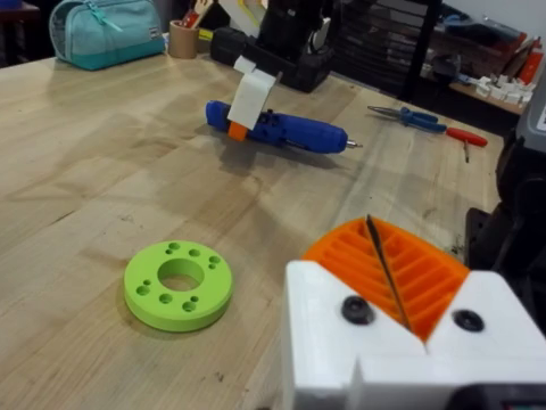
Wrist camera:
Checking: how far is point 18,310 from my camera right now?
Its depth is about 33.2 centimeters.
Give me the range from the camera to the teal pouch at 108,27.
74.9 centimeters, roughly.
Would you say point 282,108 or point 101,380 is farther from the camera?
Farther: point 282,108
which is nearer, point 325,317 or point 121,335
Point 325,317, by the look of it.
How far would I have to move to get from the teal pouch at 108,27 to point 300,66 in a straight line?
~37.8 centimeters
